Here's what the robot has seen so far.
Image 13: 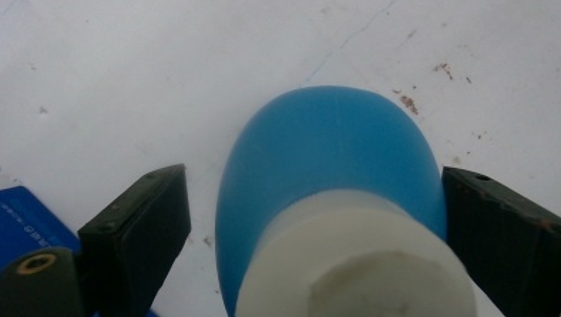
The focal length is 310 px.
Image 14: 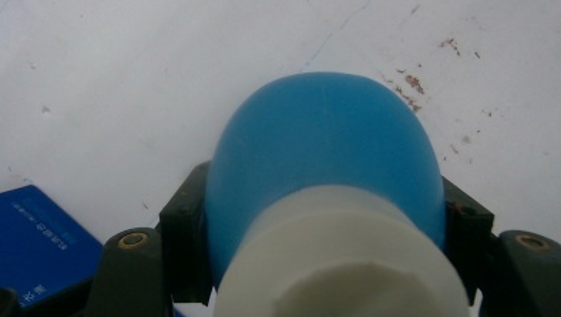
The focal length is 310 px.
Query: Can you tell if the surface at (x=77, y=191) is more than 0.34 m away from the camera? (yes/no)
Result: no
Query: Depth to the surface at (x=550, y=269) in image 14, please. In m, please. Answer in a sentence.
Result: The surface at (x=550, y=269) in image 14 sits about 0.06 m away.
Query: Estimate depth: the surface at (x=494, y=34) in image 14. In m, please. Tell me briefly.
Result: Close to 0.19 m.
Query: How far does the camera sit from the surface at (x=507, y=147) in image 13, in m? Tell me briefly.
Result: 0.21 m from the camera.
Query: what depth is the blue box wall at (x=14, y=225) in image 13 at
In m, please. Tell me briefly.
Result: Around 0.20 m.
